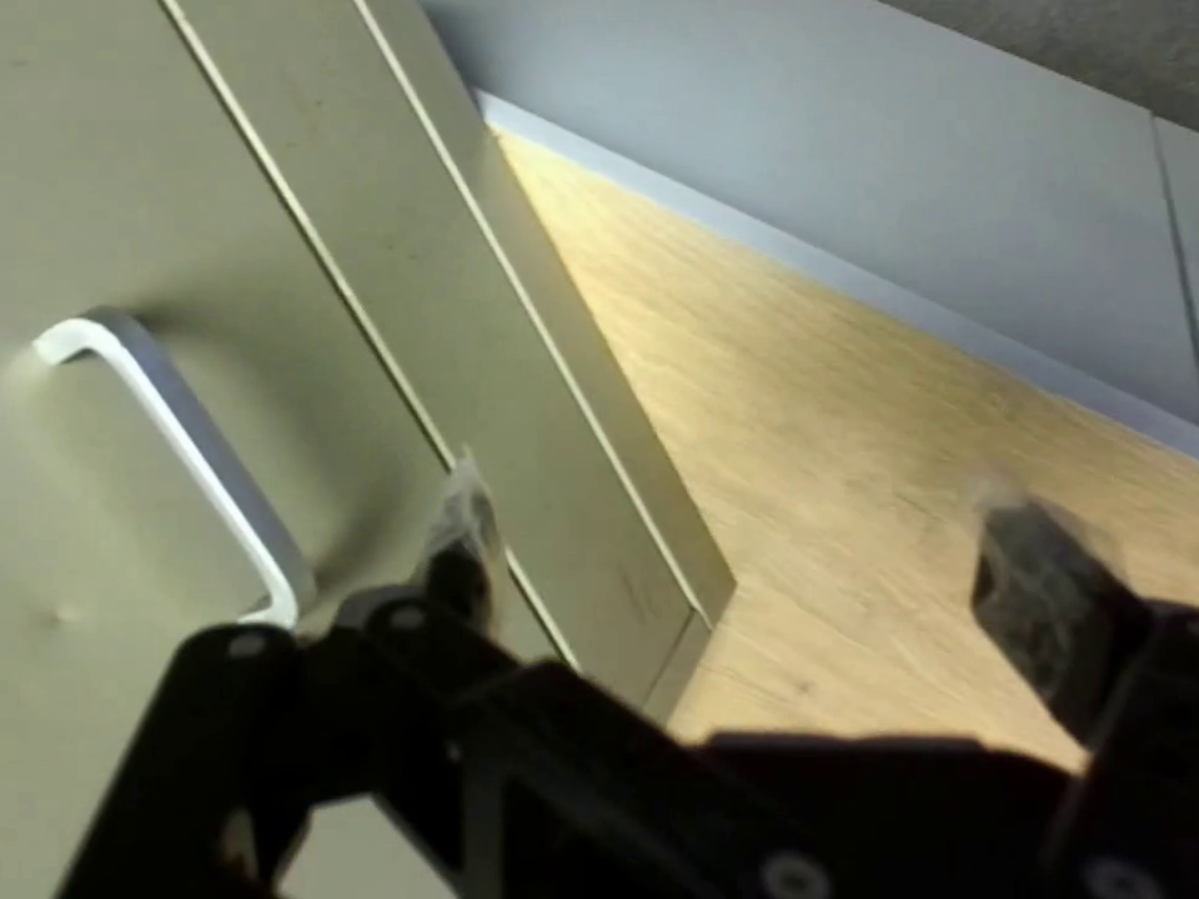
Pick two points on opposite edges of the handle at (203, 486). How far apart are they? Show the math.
Actual size: about 9.1 cm
Endpoints: (73, 318), (300, 611)
Size in pixels = sqrt((300 - 73)^2 + (611 - 318)^2) = 371 px
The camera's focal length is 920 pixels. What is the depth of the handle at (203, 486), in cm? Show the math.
Distance = focal length * actual size / size in pixels = 920 * 9.1 / 371 = 22.6 cm
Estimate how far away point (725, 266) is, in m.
0.39
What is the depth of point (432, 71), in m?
0.38
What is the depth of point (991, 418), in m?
0.37
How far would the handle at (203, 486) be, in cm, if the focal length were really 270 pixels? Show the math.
Distance = focal length * actual size / size in pixels = 270 * 9.1 / 371 = 6.6 cm
